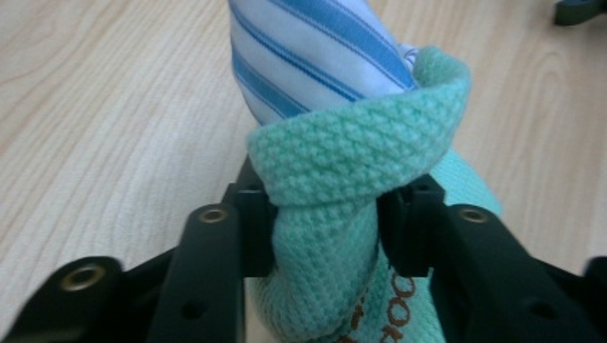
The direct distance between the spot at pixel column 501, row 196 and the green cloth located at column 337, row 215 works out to 4.4 inches.
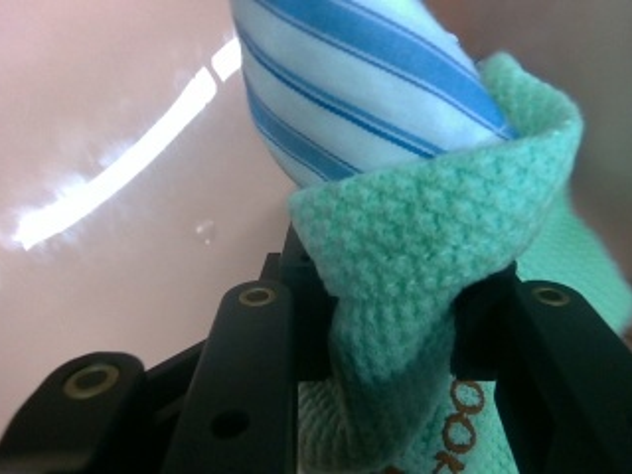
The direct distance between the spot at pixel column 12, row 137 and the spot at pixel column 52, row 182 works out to 0.6 inches.
